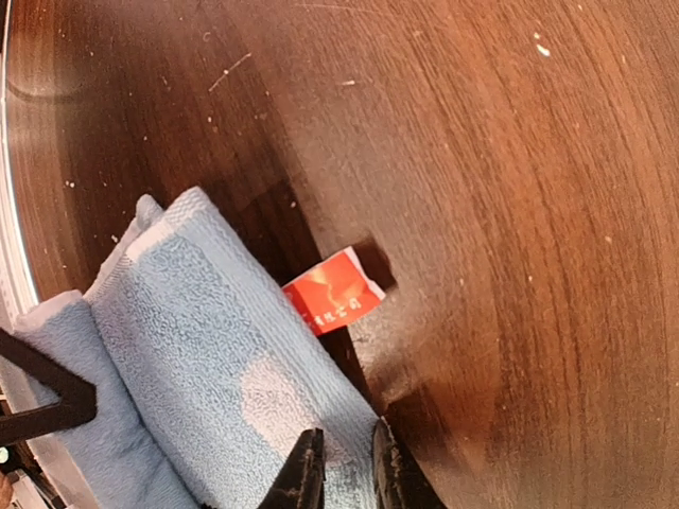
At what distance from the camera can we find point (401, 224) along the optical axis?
81 millimetres

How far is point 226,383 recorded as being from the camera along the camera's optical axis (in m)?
0.097

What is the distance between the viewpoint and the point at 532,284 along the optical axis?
71 mm

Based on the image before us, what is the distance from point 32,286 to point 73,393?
0.537ft

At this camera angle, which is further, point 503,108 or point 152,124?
point 152,124

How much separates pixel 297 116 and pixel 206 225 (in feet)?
0.120

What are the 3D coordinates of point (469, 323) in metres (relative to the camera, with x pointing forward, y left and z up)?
(0.079, -0.029, -0.016)

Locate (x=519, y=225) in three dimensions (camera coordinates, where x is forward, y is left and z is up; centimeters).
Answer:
(7.0, -3.7, 0.6)

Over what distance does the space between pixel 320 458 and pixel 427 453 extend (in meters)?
0.031

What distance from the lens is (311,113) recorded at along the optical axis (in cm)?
8.5

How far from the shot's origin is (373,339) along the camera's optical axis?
8.9 cm

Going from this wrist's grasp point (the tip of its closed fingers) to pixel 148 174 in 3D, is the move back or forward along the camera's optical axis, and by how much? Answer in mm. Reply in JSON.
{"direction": "forward", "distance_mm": 23}

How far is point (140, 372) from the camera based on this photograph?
116 mm

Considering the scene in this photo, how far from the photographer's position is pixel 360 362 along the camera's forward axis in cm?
9.2

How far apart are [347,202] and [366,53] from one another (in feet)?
0.120

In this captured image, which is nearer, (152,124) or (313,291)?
(313,291)

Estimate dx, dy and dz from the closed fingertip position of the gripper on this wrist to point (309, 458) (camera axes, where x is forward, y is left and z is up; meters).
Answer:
(-0.016, 0.010, 0.005)

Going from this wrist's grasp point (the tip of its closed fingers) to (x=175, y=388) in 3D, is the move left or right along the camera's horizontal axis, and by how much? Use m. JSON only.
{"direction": "left", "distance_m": 0.059}

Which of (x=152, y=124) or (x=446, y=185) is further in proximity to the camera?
(x=152, y=124)

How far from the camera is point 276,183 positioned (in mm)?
93

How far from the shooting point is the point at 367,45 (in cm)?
7.6

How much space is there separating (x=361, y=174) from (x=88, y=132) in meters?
0.136

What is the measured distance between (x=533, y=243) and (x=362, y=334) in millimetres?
47

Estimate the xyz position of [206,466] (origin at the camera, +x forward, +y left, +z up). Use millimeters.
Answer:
(112, 52, -80)

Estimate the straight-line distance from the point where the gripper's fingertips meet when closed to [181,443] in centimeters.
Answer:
7.0
